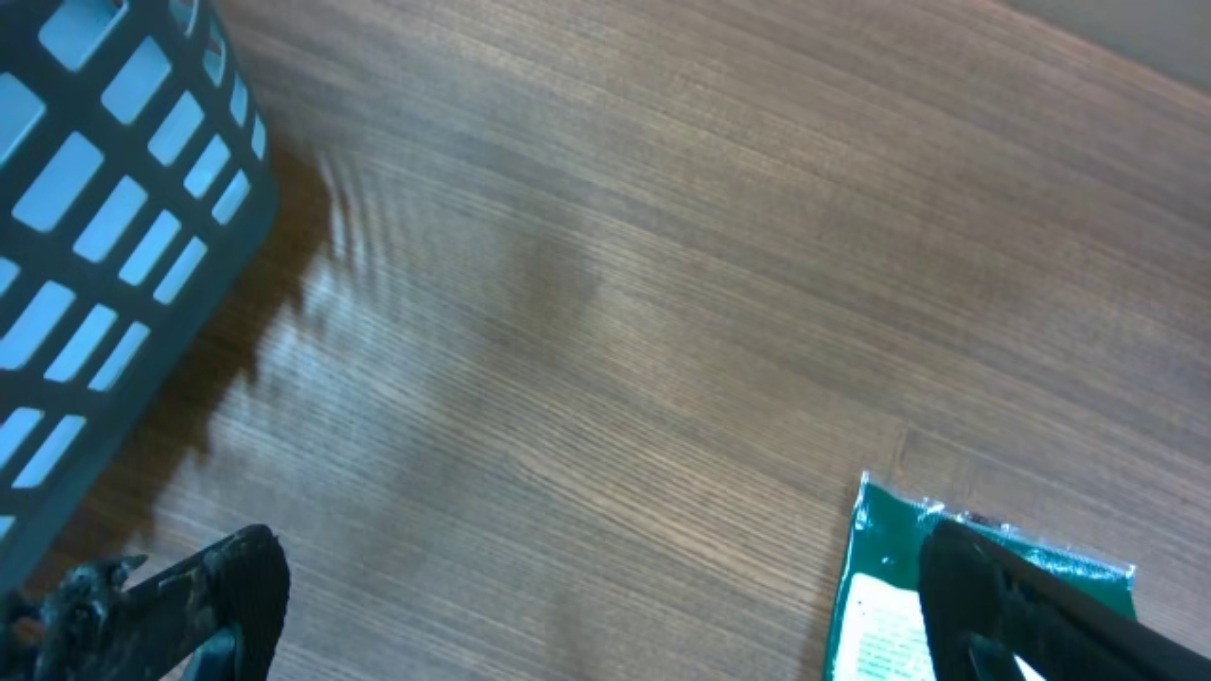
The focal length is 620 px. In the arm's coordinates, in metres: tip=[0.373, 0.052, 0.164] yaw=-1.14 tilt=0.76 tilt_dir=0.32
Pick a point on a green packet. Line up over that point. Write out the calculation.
Green packet: at (877, 632)
Going straight down, the gripper lands at: (562, 543)
Error right in the picture ≈ 0.135 m
Error up in the picture ≈ -0.035 m
Picture right, in the arm's axes = (cos(yaw), sin(yaw)) = (cos(-1.14), sin(-1.14)) = (0.418, -0.909)
Picture up, in the arm's axes = (-sin(yaw), cos(yaw)) = (0.909, 0.418)
Move = error right × picture right + error up × picture up = 0.135 × (0.418, -0.909) + (-0.035) × (0.909, 0.418) = (0.025, -0.137) m
Target = tip + move = (0.373, 0.052) + (0.025, -0.137) = (0.398, -0.085) m
Length of the move = √(0.025² + (-0.137)²) = 0.139 m
Already lined up (within 0.02 m)? 0.139 ≥ 0.02, so no
